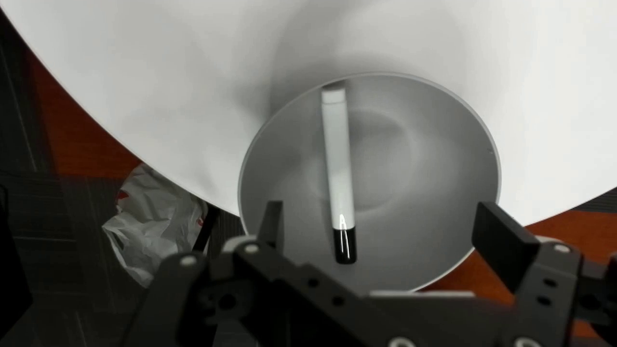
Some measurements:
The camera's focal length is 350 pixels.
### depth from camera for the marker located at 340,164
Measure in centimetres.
25.5

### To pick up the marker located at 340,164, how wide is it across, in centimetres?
1.8

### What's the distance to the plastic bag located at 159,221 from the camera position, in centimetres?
92.0

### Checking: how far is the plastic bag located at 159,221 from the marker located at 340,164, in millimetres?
795

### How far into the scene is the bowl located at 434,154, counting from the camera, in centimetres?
27.3

